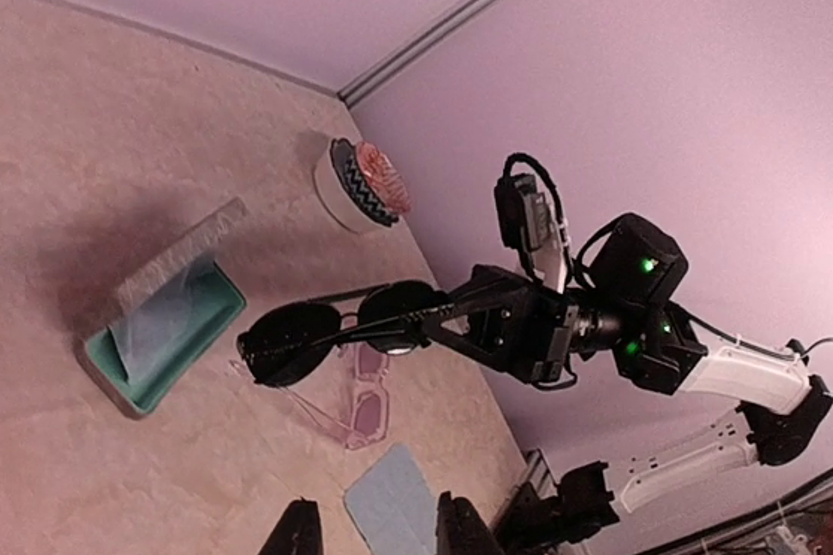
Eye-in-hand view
> Does the blue cloth at pixel (x=393, y=505) appear on the left or right relative to the tool tip?
right
